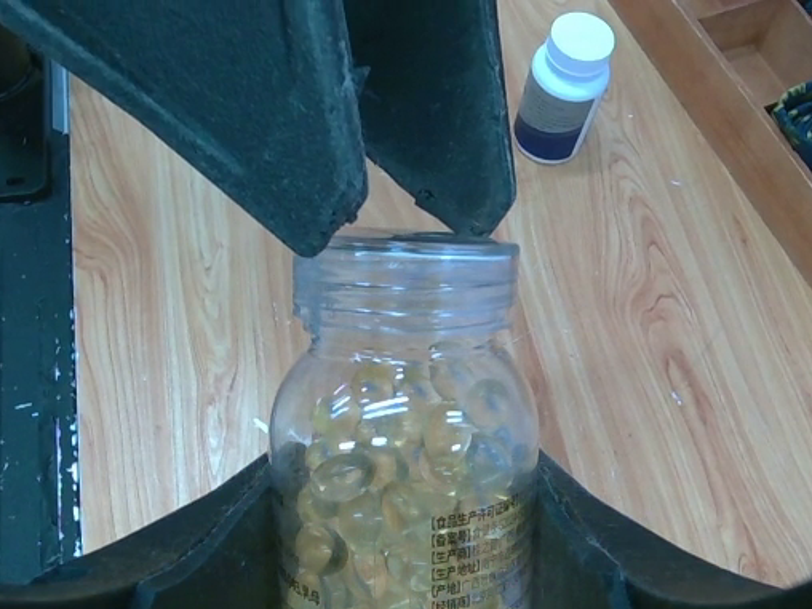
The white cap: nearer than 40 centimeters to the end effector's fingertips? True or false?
true
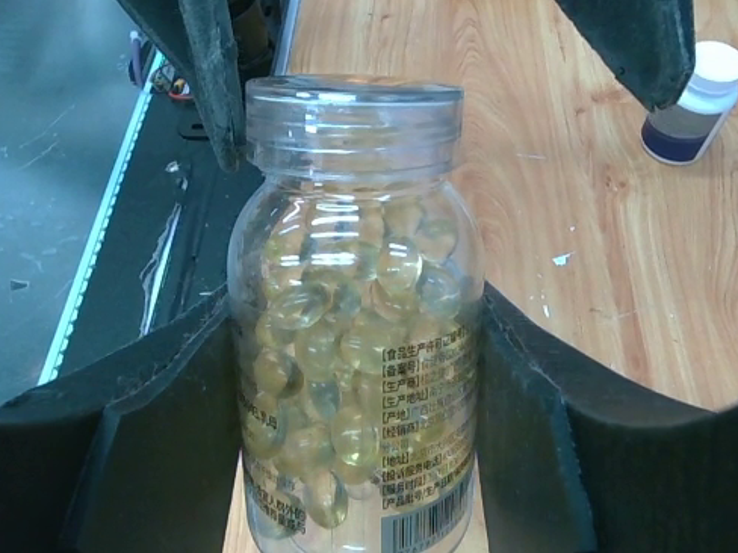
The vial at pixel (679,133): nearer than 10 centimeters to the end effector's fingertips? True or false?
false
